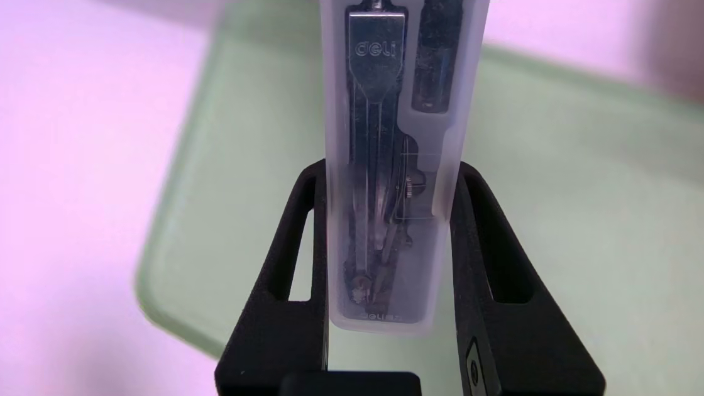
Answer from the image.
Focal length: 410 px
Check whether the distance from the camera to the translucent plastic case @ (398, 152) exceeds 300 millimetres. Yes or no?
no
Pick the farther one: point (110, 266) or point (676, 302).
point (110, 266)
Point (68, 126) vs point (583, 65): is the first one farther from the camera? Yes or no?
yes
